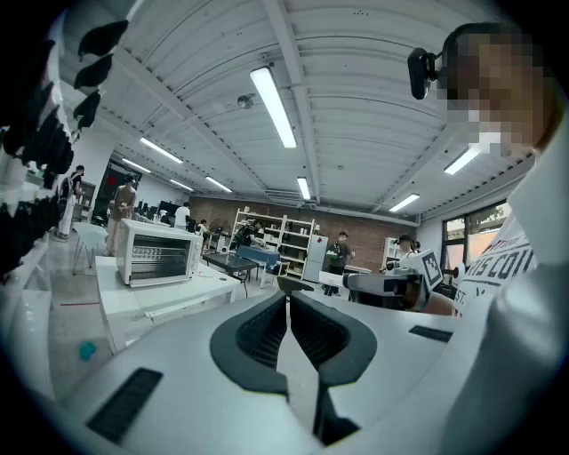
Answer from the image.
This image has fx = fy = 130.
Q: Is point (350, 187) less than 200 centimeters away from where the picture was taken?
A: No
Q: Please estimate how far point (391, 280) lies from point (380, 181). Use cm.
A: Approximately 354 centimeters.
Q: Camera distance of point (391, 280)? Use cm.
A: The depth is 16 centimeters.
